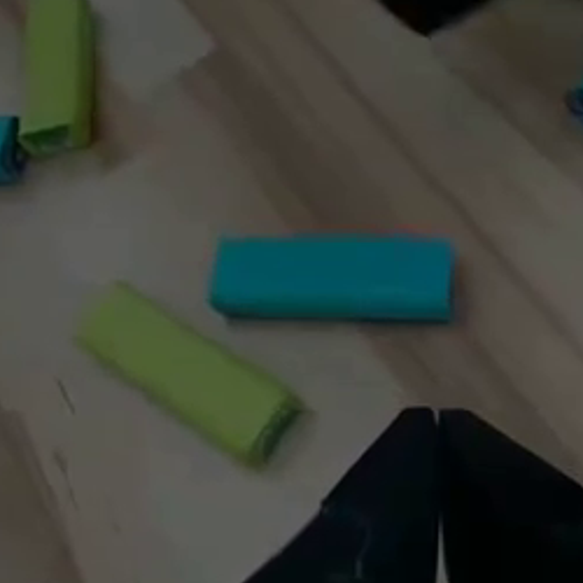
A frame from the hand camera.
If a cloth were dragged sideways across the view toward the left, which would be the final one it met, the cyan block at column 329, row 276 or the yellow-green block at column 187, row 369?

The yellow-green block

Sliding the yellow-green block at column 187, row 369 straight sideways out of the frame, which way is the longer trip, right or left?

Right

